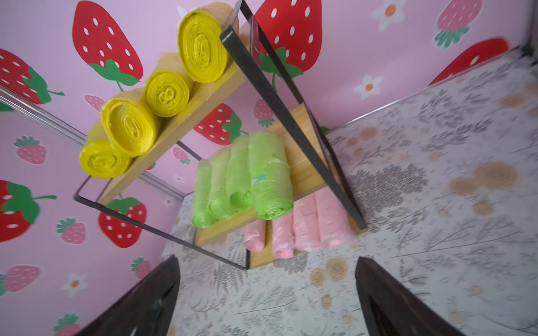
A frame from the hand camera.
**which way to nudge the arm for the outermost pink roll located at (255, 230), left or right**
I'm going with left.

**In the left-right direction, how far is the green roll located at (271, 189) from the fingers? Roughly is fine.**
7 mm right, more or less.

**How far ahead, along the approach direction, is the green roll located at (271, 189) from the gripper fingers? Roughly is fine.**
151 mm ahead.

**If the hand keeps moving straight where it points, how far until the fingertips are level with the outermost pink roll located at (255, 230)? Roughly is fine.**
270 mm.

